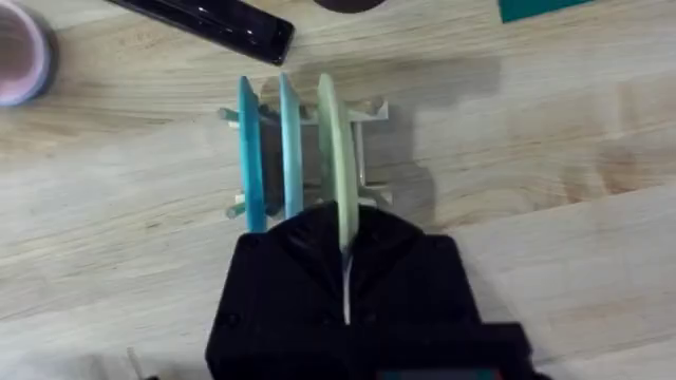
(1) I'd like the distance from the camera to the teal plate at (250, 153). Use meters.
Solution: The depth is 0.216 meters.
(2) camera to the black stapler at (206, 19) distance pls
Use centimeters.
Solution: 30.3 centimeters, roughly.
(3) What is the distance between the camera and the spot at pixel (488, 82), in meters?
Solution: Roughly 0.317 meters.
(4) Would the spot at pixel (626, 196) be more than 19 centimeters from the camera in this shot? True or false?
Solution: true
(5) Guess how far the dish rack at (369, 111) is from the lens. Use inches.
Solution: I'd estimate 12.0 inches.
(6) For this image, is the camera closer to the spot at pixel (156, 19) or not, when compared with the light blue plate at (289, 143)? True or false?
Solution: false
